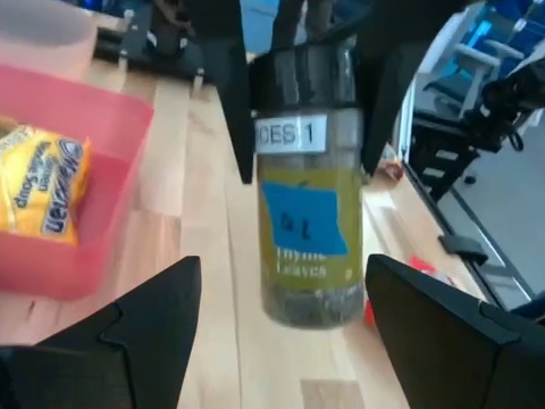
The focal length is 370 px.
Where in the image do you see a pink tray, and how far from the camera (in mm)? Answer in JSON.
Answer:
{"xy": [61, 256], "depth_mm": 205}

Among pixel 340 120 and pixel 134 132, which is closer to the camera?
pixel 340 120

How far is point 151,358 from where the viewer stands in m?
0.066

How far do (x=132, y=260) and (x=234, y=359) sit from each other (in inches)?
4.32

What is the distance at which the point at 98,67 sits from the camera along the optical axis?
494 millimetres

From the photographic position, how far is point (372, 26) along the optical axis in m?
0.138

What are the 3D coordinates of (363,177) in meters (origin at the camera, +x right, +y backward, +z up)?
(0.035, -0.144, 0.010)

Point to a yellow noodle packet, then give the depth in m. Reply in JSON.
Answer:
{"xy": [34, 181], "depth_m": 0.254}

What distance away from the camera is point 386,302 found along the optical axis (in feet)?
0.314

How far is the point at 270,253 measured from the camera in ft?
0.470

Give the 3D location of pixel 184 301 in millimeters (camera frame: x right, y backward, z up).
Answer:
(-21, -85, -23)

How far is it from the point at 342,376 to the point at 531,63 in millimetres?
650

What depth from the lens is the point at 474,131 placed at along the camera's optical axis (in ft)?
2.294

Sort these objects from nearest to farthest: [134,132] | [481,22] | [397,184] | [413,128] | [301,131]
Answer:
[301,131], [134,132], [397,184], [413,128], [481,22]

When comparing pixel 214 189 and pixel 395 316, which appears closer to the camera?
pixel 395 316

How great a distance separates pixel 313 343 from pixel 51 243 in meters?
0.196

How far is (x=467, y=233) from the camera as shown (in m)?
2.100

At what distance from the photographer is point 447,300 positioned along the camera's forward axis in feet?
0.251

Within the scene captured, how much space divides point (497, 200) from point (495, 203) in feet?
0.196
